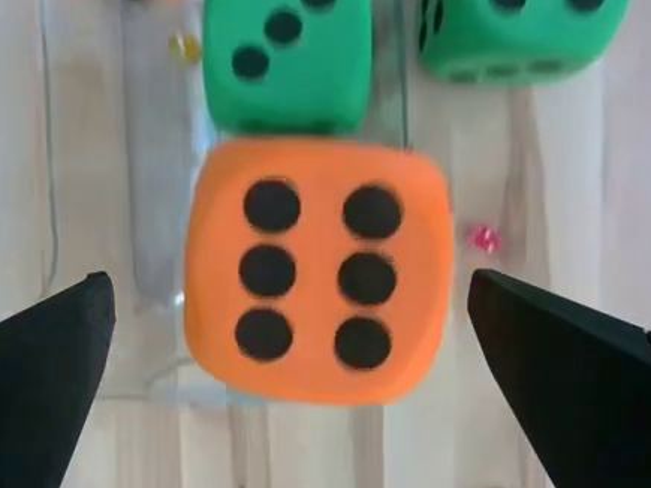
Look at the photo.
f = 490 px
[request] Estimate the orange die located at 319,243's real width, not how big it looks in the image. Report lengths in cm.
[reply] Approx. 7.9 centimetres
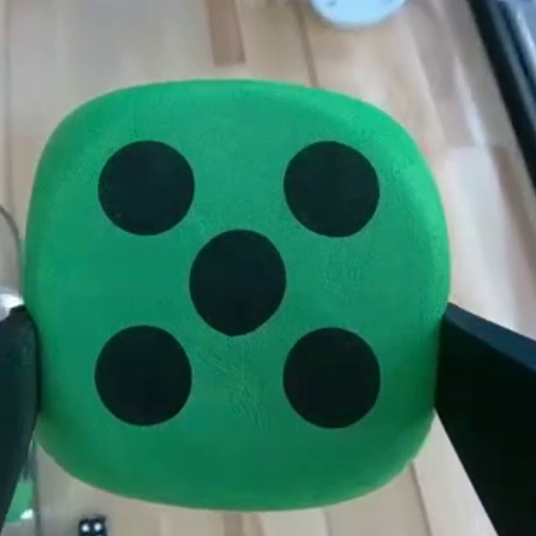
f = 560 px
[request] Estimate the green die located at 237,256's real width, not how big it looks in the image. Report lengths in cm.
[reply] Approx. 7.4 centimetres
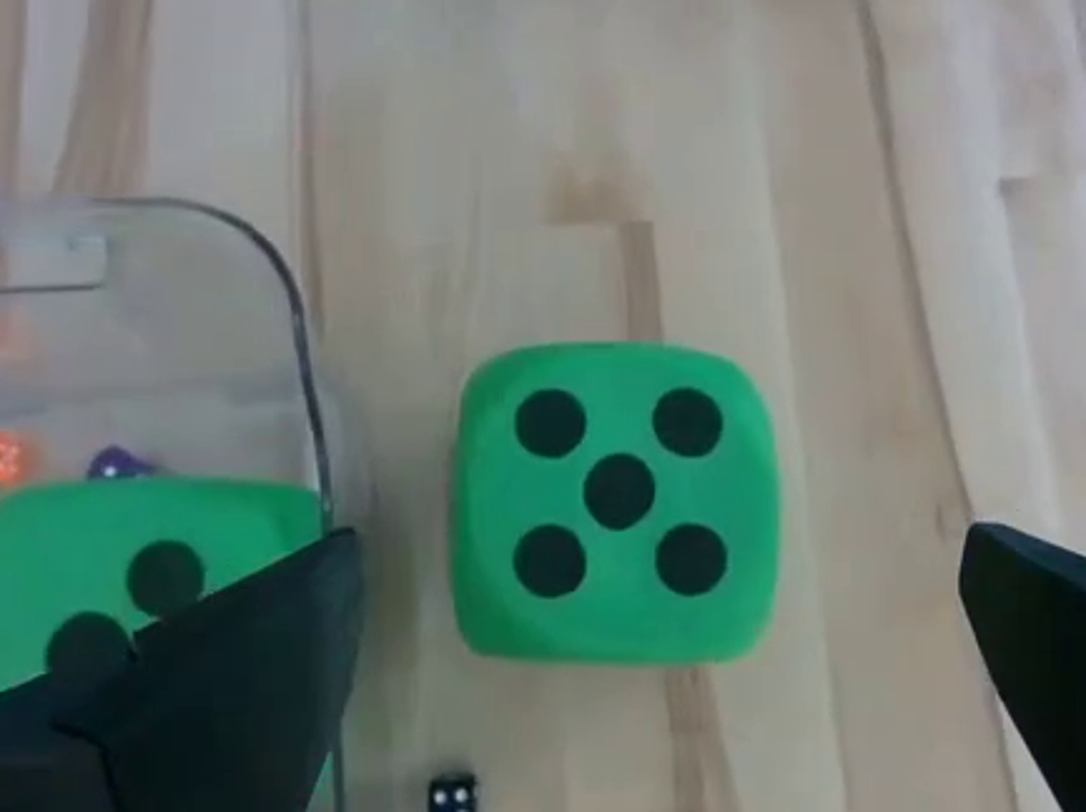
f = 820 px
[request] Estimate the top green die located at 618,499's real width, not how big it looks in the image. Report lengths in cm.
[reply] Approx. 7.7 centimetres
